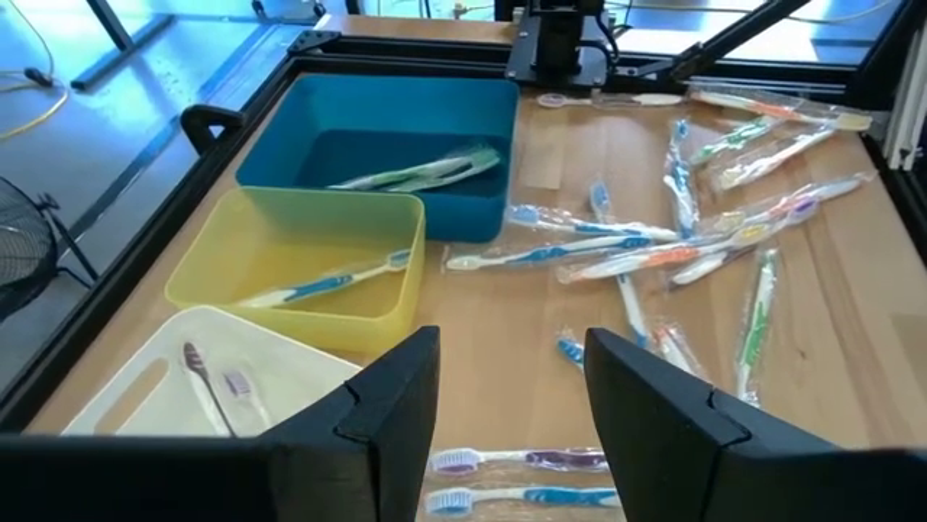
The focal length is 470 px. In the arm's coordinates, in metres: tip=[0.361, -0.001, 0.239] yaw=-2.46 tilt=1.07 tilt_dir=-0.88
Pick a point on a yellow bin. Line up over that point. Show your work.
Yellow bin: pixel (281, 238)
Spot straight below the gripper: below the image
Offset right in the image ≈ -0.198 m
Offset up in the image ≈ 0.264 m
Image right, in the arm's axes = (cos(yaw), sin(yaw)) = (cos(-2.46), sin(-2.46)) = (-0.777, -0.630)
Image up, in the arm's axes = (-sin(yaw), cos(yaw)) = (0.630, -0.777)
Move = offset right · image right + offset up · image up = -0.198 · (-0.777, -0.630) + 0.264 · (0.630, -0.777) = (0.320, -0.080) m
New position = tip + move = (0.361, -0.001) + (0.320, -0.080) = (0.681, -0.081) m
Distance to move = √(0.320² + (-0.080)²) = 0.330 m
Lined up before the move (within 0.02 m)? 0.330 ≥ 0.02, so no
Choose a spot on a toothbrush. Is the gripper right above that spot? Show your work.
Toothbrush: pixel (313, 290)
Spot straight below the gripper: below the image
Offset right in the image ≈ -0.150 m
Offset up in the image ≈ 0.195 m
Image right, in the arm's axes = (cos(yaw), sin(yaw)) = (cos(-2.46), sin(-2.46)) = (-0.777, -0.630)
Image up, in the arm's axes = (-sin(yaw), cos(yaw)) = (0.630, -0.777)
Move = offset right · image right + offset up · image up = -0.150 · (-0.777, -0.630) + 0.195 · (0.630, -0.777) = (0.239, -0.057) m
New position = tip + move = (0.361, -0.001) + (0.239, -0.057) = (0.600, -0.058) m
Distance to move = √(0.239² + (-0.057)²) = 0.246 m
Lined up (within 0.02 m)? 0.246 ≥ 0.02, so no
